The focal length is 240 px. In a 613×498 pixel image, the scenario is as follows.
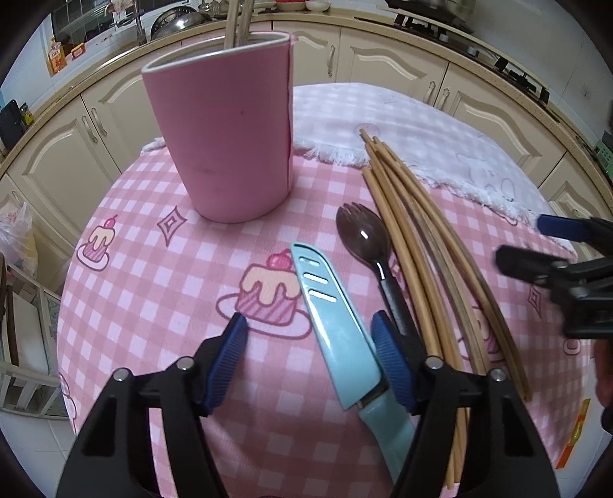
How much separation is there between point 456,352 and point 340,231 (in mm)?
105

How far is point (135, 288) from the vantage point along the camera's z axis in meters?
0.125

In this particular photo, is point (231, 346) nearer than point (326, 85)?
Yes

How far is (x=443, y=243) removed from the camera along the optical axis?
0.486ft

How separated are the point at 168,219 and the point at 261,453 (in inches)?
6.48

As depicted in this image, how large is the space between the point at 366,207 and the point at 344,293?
6.9cm

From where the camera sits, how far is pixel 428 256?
14.7cm

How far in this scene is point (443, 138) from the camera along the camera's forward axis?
0.219 metres

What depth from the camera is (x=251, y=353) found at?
11.4cm

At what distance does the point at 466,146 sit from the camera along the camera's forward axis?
21.9 centimetres

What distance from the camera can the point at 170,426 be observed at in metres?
0.045

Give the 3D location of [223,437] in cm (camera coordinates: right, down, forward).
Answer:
(-4.4, 9.4, 9.0)

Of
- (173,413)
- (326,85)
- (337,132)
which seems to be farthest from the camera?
(326,85)

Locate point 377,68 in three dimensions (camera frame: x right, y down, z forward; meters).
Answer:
(0.231, -0.629, 0.580)

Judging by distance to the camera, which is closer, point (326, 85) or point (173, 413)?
point (173, 413)

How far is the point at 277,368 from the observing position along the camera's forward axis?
0.365 feet

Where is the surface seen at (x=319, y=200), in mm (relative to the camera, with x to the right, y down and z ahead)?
(8, -40, 165)

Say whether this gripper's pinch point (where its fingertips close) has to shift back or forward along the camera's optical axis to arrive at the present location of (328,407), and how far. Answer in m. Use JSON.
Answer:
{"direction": "back", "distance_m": 0.028}

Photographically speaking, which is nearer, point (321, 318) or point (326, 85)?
point (321, 318)

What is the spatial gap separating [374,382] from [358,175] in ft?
0.488

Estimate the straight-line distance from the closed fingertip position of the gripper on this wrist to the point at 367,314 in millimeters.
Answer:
33

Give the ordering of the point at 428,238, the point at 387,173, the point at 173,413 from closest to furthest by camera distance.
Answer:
the point at 173,413 → the point at 428,238 → the point at 387,173

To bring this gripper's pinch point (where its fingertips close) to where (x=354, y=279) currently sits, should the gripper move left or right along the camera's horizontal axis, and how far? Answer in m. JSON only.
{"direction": "right", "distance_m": 0.027}

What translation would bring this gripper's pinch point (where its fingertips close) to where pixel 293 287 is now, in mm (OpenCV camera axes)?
(-8, -17, 3)

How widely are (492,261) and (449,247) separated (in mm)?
50

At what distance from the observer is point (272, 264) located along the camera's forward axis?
13.9cm

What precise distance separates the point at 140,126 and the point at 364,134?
964 millimetres
